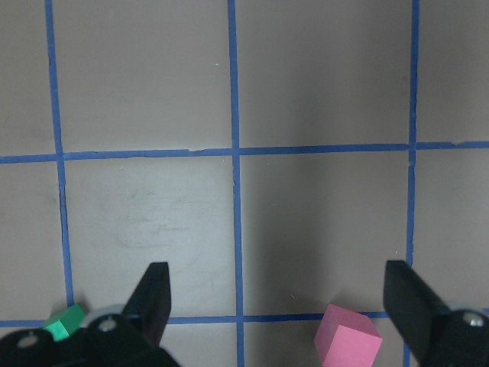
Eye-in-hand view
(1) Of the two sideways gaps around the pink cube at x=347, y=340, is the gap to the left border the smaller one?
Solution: no
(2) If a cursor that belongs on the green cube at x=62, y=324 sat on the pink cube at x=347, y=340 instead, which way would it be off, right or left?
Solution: right
